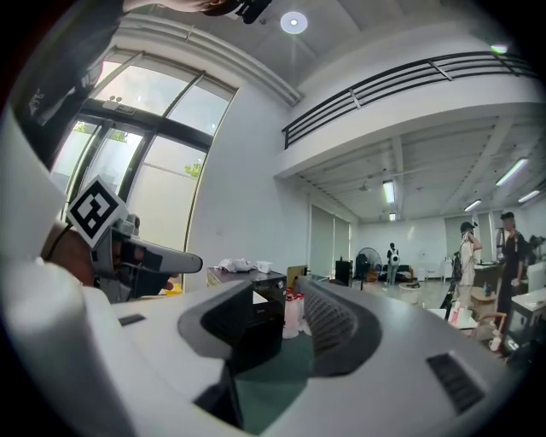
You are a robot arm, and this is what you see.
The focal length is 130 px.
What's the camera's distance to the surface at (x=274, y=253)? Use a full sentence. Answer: The camera's distance to the surface at (x=274, y=253) comes out to 2.2 meters.
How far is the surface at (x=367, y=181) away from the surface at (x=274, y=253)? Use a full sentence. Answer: The 3D distance between the surface at (x=367, y=181) and the surface at (x=274, y=253) comes to 2.6 meters.
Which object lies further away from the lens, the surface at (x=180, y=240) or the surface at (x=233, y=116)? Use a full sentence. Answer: Measured from the camera, the farther of the surface at (x=180, y=240) and the surface at (x=233, y=116) is the surface at (x=233, y=116).
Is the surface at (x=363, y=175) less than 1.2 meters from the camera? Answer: Nope
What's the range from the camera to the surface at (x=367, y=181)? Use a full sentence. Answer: The estimated depth of the surface at (x=367, y=181) from the camera is 2.6 meters.
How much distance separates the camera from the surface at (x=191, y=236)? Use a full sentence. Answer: From the look of it, the surface at (x=191, y=236) is 1.3 meters from the camera.
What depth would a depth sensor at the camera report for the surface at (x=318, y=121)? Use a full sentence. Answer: The camera depth at the surface at (x=318, y=121) is 2.0 meters.
